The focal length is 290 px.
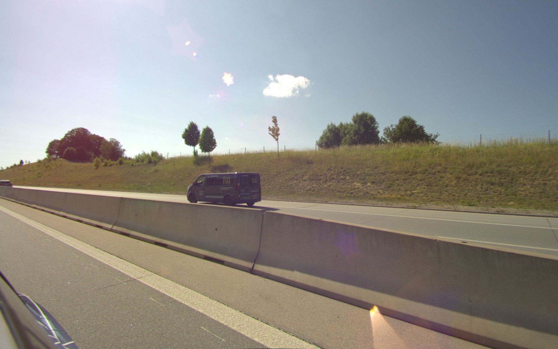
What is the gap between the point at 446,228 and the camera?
8997 millimetres

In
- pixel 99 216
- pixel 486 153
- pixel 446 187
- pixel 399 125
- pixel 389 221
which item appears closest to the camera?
pixel 99 216

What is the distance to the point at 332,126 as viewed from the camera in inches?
2124

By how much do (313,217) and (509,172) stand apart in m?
13.5

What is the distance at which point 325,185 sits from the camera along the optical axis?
23754mm

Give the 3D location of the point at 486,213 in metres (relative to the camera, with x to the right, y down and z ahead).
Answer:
(9.22, 1.70, 12.61)

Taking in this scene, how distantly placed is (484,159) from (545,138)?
23.5 feet

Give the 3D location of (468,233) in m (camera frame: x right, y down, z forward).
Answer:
(5.36, 1.63, 8.04)

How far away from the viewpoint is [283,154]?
36.2m

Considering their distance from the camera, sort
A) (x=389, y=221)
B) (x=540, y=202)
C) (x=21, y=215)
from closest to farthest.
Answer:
(x=389, y=221) < (x=21, y=215) < (x=540, y=202)

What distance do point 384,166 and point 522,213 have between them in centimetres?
1069

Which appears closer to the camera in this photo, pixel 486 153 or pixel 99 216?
pixel 99 216

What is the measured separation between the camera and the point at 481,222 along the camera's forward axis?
10.1 meters

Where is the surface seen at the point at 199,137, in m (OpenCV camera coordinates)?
(-12.91, -6.03, 50.10)

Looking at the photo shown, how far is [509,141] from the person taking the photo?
21.9m

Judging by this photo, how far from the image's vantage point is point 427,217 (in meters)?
11.4

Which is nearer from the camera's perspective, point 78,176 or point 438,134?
point 438,134

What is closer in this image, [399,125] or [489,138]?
[489,138]

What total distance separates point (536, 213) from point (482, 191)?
4257 mm

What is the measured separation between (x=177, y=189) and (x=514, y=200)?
106 feet

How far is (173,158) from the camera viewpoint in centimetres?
5718

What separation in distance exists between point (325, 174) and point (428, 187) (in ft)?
28.4

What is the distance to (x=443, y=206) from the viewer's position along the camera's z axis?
15453 mm
